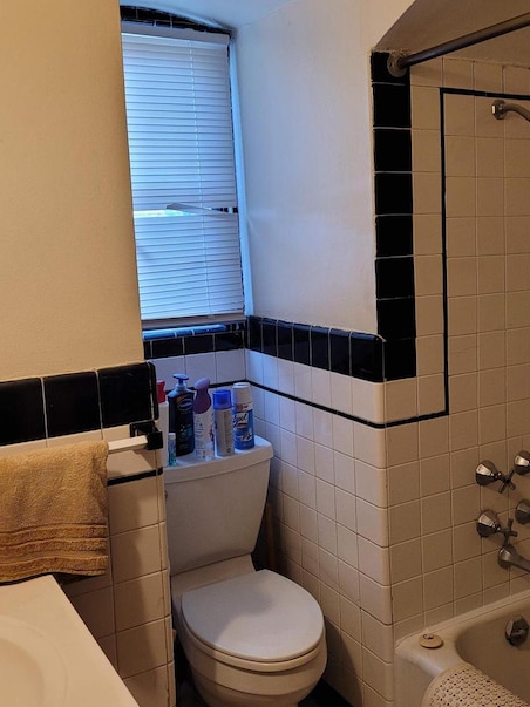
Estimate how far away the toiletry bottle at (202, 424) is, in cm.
228.9
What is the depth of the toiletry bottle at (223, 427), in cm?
229.1
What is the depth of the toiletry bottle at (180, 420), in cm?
225.6
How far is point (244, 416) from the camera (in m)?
2.35
